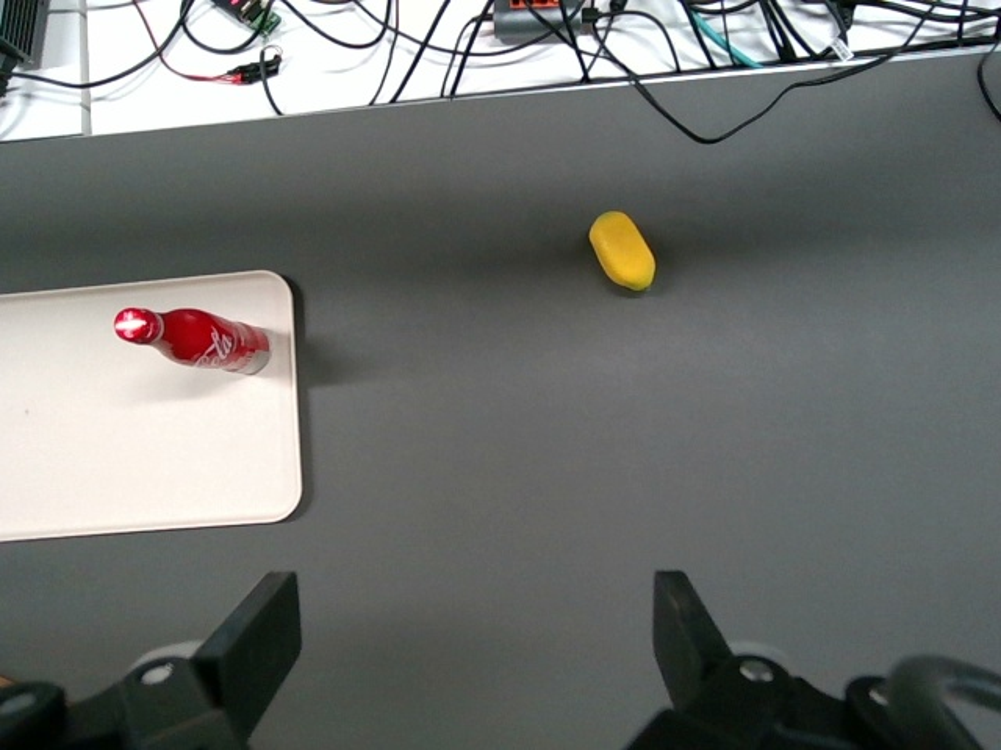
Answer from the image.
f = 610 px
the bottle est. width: 2 inches
